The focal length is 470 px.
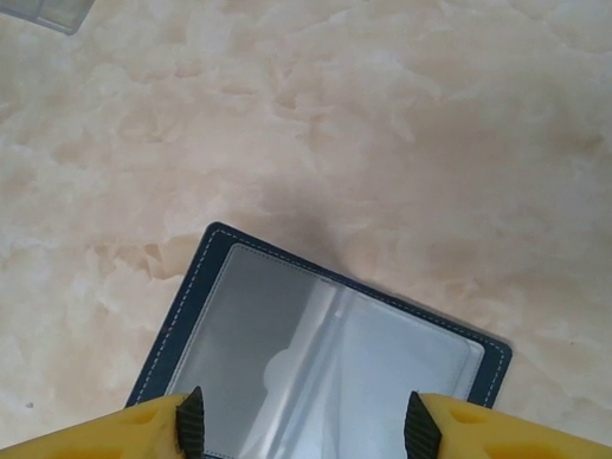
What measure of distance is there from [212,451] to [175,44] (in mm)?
242

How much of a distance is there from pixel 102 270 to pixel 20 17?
218mm

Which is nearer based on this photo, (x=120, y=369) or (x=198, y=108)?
(x=120, y=369)

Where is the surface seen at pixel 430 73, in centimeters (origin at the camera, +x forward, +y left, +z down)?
(24.6, -6.5, -8.2)

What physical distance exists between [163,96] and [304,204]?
12.1 cm

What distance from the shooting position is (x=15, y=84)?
1.100 ft

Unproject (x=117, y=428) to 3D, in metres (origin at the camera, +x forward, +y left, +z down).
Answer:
(0.073, 0.030, 0.032)

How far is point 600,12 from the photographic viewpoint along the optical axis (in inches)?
8.97

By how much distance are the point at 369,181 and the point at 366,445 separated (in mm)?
128

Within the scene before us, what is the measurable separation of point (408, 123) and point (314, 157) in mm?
53

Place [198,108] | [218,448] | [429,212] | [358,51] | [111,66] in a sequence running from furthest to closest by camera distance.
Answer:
[111,66], [198,108], [358,51], [429,212], [218,448]

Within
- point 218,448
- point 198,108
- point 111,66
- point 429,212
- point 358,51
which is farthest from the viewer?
point 111,66

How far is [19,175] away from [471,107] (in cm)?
29.2

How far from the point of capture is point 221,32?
0.291 metres

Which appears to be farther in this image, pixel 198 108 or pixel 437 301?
pixel 198 108

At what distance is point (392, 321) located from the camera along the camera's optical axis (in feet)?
0.704

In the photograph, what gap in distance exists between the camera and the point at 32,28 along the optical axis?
1.123 ft

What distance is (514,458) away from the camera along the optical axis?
0.233 ft

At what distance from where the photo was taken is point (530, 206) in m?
0.218

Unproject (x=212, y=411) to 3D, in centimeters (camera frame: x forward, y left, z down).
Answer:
(21.1, 4.3, 8.3)

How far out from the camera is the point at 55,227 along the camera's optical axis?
29.7 centimetres

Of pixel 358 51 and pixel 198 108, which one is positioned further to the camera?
pixel 198 108

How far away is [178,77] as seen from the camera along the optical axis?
29.4 centimetres
